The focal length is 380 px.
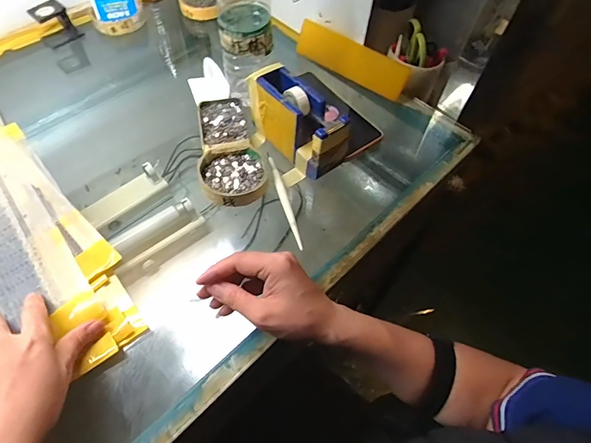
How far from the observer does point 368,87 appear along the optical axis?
0.60 meters

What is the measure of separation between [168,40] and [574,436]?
848 millimetres

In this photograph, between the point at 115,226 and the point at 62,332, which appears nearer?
the point at 62,332

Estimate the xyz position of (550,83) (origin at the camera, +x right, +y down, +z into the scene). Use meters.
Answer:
(0.666, -0.359, 1.002)

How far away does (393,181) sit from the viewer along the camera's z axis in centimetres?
70.0

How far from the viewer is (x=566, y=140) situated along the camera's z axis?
45.84 inches

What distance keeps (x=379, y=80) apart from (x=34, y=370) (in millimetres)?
544

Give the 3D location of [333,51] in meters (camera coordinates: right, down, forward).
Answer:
(0.059, -0.265, 0.598)

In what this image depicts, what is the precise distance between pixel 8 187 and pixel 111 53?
13.44 inches

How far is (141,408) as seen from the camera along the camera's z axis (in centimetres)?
33.4

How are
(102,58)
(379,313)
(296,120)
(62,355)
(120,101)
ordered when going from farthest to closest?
1. (379,313)
2. (120,101)
3. (102,58)
4. (296,120)
5. (62,355)

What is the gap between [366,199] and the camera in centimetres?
70.7

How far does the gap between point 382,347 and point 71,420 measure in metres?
0.27

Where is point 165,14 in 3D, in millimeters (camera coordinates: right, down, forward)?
(-248, -397, 734)

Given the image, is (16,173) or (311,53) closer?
(16,173)

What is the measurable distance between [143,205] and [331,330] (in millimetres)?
422

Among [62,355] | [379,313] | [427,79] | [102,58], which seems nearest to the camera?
[62,355]

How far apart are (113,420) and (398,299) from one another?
1.03 metres

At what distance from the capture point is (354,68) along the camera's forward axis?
1.953ft

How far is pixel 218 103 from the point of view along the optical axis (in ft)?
1.74

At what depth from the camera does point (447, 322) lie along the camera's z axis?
1.26m

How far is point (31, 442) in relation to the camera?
0.26m

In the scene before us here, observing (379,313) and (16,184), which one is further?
(379,313)
